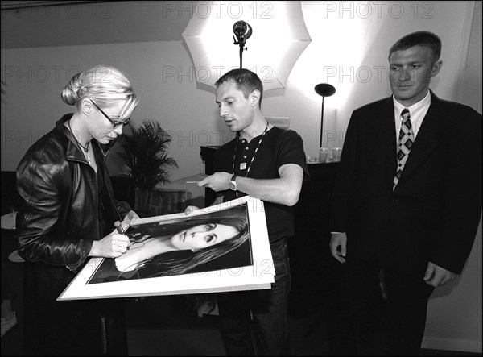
Operator: To pick up the woman's black leather jacket @ (62, 199), how wide is it across?
Robot: I'd estimate 1.4 feet.
Operator: Is the potted plant @ (146, 160) farther from the camera than the woman's black leather jacket @ (62, 199), or is it the other way around?
Robot: The potted plant is further away.
Operator: In this picture, how far from the camera is the framed photograph print @ (184, 255)?
Robot: Around 5.2 feet.
Operator: What is the true length of the framed photograph print @ (184, 255), not its size in pixels?
Robot: Roughly 2.8 feet.
